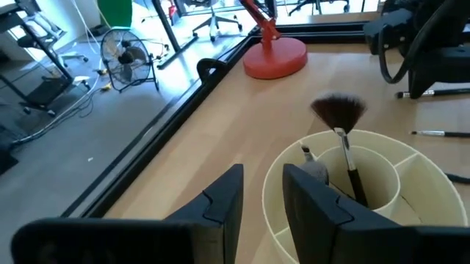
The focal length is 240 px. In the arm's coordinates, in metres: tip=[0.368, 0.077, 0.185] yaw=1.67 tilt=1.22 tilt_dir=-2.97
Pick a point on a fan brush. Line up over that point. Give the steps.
Fan brush: at (339, 114)
Spot straight below the gripper: below the picture
Gap right in the picture: about 0.063 m
Gap up in the picture: about 0.081 m
Picture right, in the arm's axes = (cos(yaw), sin(yaw)) = (cos(1.67), sin(1.67)) = (-0.099, 0.995)
Picture up, in the arm's axes = (-sin(yaw), cos(yaw)) = (-0.995, -0.099)
Move = gap right * picture right + gap up * picture up = 0.063 * (-0.099, 0.995) + 0.081 * (-0.995, -0.099) = (-0.087, 0.055) m
Goal = tip + move = (0.368, 0.077) + (-0.087, 0.055) = (0.281, 0.132) m
Length of the move = sqrt((-0.087)^2 + 0.055^2) = 0.103 m
Lined up to begin with (within 0.02 m)? 0.103 >= 0.02, so no
